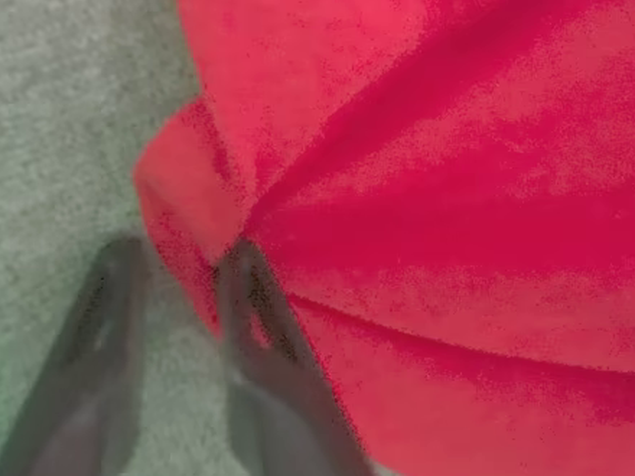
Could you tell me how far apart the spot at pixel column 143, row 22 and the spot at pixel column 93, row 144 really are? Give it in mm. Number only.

17

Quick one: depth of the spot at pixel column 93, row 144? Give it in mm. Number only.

87

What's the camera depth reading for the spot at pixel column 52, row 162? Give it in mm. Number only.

86

